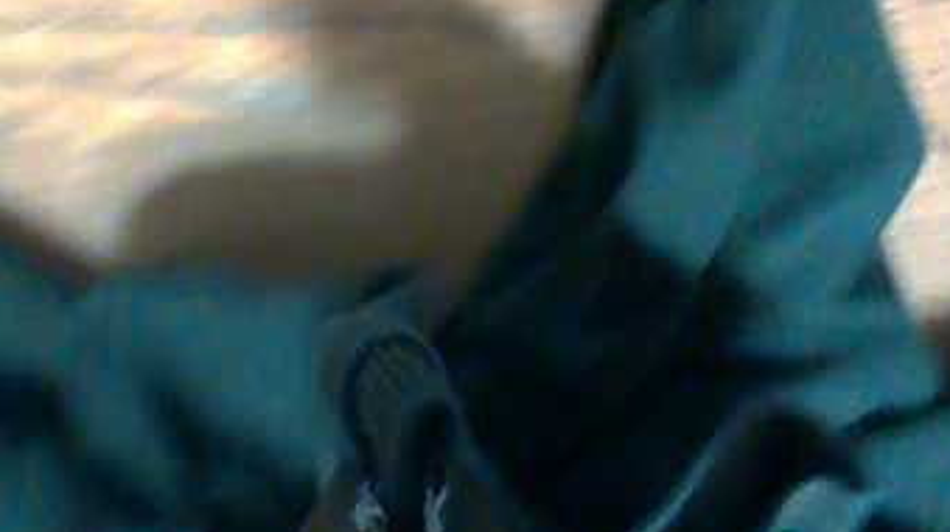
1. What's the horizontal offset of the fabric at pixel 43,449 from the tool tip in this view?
0.087 m left
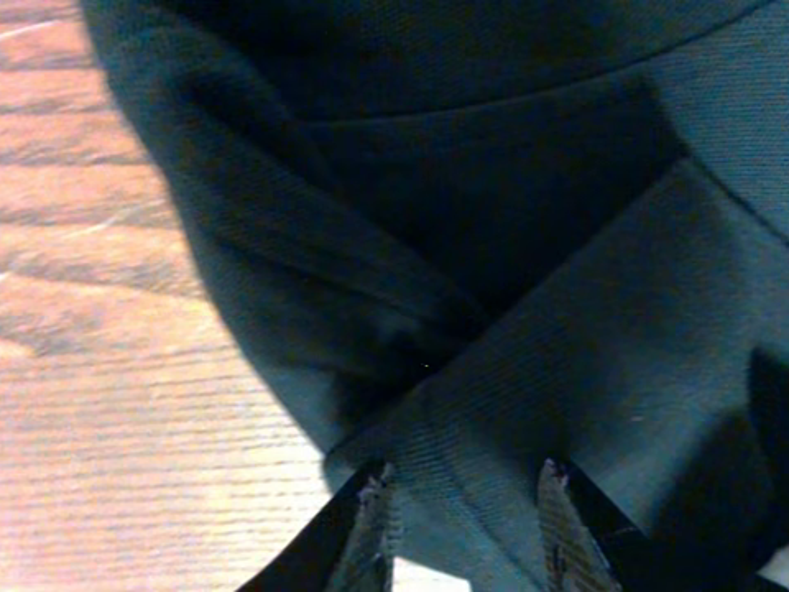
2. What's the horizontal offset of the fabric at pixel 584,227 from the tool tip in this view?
0.025 m right
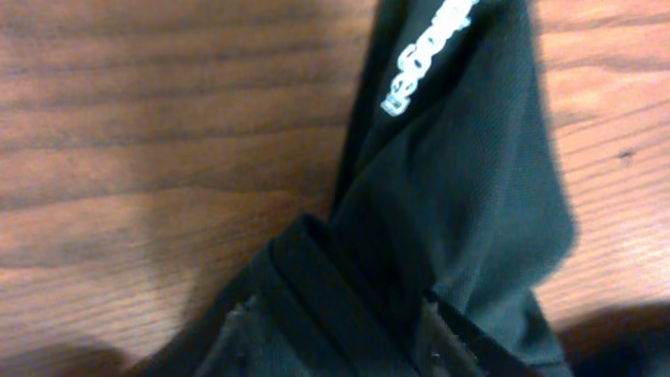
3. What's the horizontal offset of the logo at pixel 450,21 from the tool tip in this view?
0.036 m right
